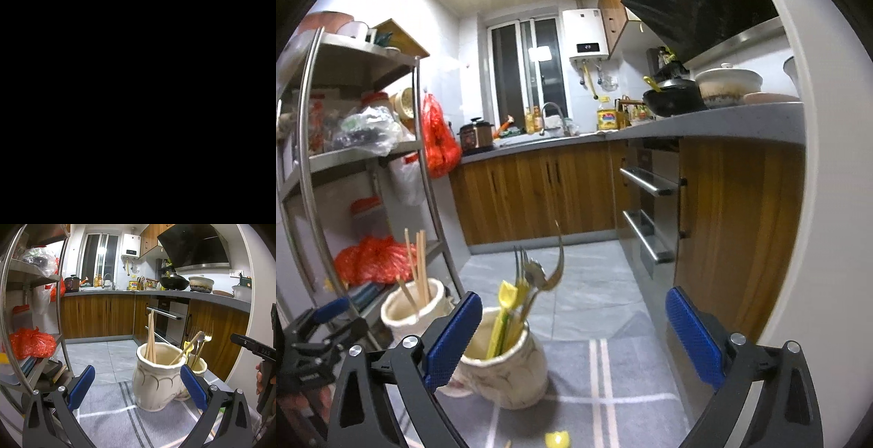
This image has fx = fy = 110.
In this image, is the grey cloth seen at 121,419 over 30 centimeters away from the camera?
nope
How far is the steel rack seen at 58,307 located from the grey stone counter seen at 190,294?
88.0 centimeters
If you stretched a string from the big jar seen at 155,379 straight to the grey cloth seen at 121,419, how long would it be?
12.1 centimeters
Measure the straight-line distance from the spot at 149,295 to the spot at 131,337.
83.5 centimeters
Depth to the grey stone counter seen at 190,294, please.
55.2 centimeters
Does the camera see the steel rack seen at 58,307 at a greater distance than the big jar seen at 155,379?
yep
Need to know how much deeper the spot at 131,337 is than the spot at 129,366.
61.7 centimeters
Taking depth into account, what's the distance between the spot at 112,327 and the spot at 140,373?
150.0 centimeters
